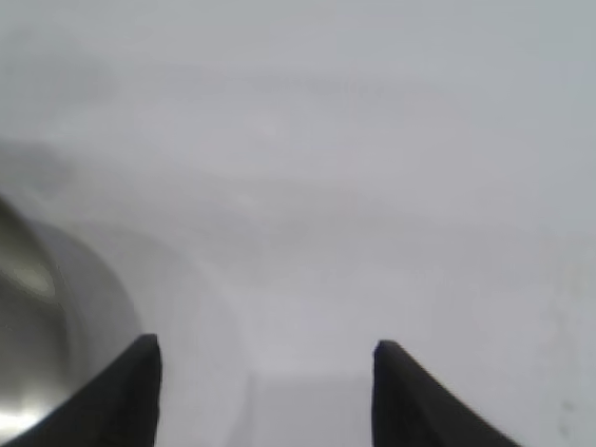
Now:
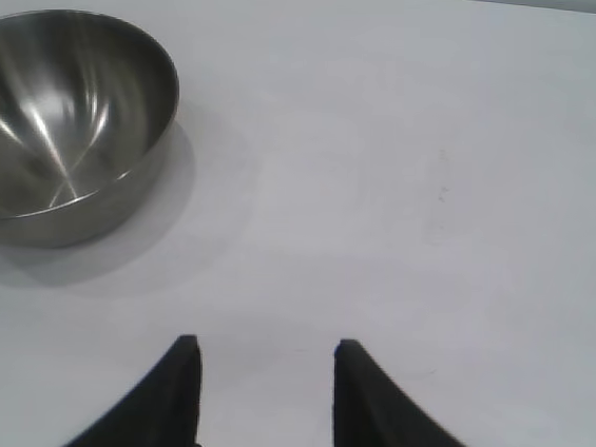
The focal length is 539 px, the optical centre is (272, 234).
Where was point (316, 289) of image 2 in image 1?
out of view
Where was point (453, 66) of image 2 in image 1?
out of view
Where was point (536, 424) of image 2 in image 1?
out of view
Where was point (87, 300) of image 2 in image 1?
out of view
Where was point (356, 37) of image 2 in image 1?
[476, 262]
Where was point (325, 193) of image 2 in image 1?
out of view
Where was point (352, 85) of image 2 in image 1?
[459, 358]
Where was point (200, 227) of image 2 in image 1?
out of view
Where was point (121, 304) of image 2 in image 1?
out of view
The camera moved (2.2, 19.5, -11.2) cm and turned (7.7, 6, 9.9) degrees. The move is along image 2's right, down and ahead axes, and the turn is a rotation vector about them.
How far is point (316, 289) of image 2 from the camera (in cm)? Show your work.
Same point in image 1: out of view, so can't triangulate
Estimated depth ~ 29.6 cm
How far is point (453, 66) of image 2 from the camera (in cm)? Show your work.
Same point in image 1: out of view, so can't triangulate
Estimated depth ~ 40.7 cm
